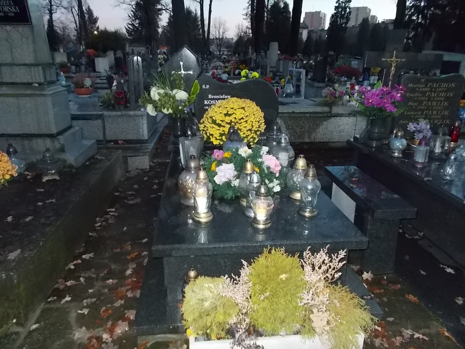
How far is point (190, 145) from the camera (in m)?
2.522
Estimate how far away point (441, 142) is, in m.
3.037
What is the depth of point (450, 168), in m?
2.486
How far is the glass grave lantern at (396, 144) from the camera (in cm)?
312.9
